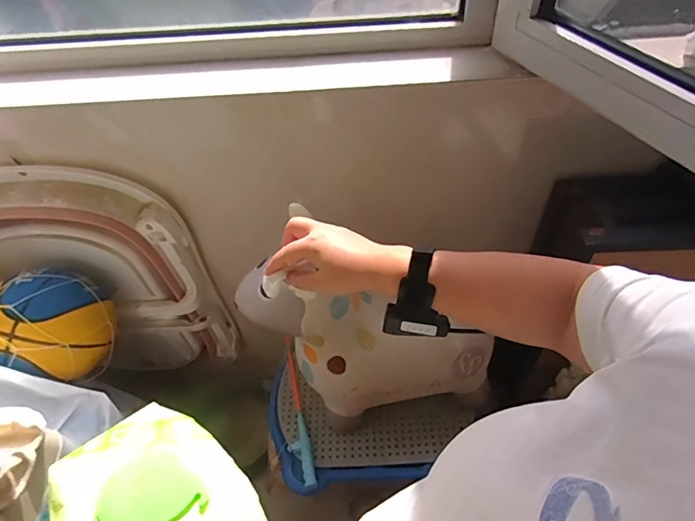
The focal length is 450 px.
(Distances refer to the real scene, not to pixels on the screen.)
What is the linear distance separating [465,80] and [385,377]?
55.2 cm

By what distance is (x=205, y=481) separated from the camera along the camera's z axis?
1.212ft

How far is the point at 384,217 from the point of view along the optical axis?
3.605ft

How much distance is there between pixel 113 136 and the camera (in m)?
1.131

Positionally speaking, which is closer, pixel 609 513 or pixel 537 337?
pixel 609 513

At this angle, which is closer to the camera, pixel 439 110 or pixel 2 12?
pixel 439 110

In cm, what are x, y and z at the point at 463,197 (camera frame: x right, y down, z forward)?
(26.0, -14.1, 99.2)

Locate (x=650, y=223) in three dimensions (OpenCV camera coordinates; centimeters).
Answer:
(50.2, -6.2, 72.6)

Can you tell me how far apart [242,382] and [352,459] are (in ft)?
2.053

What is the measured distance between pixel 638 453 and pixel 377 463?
82.7 centimetres

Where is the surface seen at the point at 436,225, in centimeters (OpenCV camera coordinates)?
(21.7, -8.6, 107.4)

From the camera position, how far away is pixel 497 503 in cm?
23.9

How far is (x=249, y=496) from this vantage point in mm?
367

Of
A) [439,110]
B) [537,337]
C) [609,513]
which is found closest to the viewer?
[609,513]

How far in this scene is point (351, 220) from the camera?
3.731 ft

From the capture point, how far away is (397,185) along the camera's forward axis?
1.024m

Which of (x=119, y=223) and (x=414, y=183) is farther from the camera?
(x=414, y=183)

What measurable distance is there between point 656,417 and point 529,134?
678 millimetres

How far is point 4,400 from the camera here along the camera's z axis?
76.2 centimetres

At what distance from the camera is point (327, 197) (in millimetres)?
1120

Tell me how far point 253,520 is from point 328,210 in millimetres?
859

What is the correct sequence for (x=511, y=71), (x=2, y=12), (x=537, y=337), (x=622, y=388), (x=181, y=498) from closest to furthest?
(x=622, y=388)
(x=181, y=498)
(x=537, y=337)
(x=511, y=71)
(x=2, y=12)

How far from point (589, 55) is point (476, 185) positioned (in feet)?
1.304
